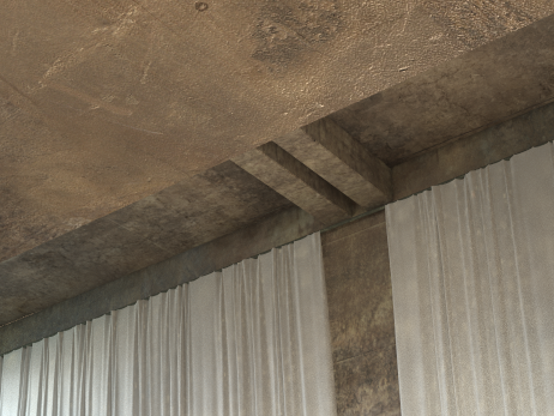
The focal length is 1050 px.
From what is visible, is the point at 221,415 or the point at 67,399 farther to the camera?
the point at 67,399

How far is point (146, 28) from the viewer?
3985 millimetres

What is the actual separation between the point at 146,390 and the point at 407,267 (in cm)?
468

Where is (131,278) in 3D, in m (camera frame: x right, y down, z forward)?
(-2.35, 1.17, 17.41)

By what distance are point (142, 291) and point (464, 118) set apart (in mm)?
6153

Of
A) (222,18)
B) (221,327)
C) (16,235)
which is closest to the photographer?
(222,18)

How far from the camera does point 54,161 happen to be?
4707mm

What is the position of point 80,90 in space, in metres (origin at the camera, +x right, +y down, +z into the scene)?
(-0.76, -0.45, 4.29)

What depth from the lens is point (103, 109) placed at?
173 inches

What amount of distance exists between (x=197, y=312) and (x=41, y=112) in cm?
1167

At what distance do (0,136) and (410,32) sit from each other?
5.74 feet

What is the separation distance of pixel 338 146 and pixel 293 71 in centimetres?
968

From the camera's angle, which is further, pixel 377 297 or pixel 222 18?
pixel 377 297

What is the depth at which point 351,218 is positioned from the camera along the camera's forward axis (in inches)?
584

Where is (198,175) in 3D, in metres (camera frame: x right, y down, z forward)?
(-1.08, -0.43, 15.00)

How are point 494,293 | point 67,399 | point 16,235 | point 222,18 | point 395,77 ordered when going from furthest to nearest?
point 67,399 → point 494,293 → point 16,235 → point 395,77 → point 222,18

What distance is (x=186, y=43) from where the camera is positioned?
13.3 feet

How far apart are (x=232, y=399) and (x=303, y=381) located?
127 cm

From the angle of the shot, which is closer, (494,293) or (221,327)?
(494,293)

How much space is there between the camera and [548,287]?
1239cm

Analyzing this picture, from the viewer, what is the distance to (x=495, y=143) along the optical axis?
13959 millimetres

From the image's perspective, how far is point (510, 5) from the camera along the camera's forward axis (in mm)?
3897

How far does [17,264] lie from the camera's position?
17092mm
